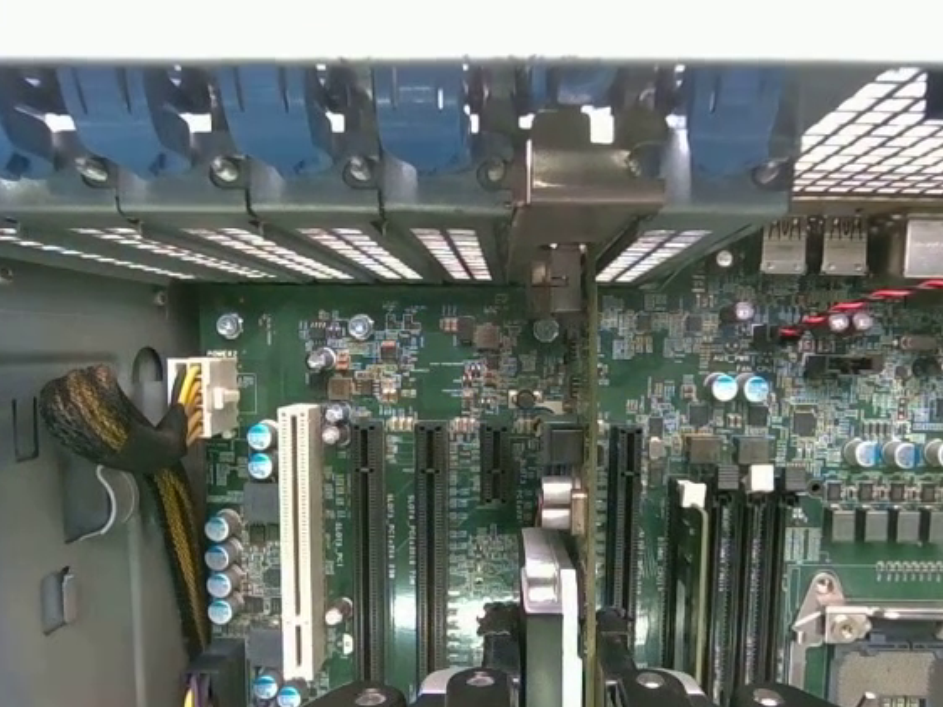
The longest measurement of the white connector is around 8.7 cm.
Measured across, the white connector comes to 1.3 cm.
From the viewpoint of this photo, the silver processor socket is 21.7 cm away.
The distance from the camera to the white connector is 20.5 cm.
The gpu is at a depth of 13.2 cm.
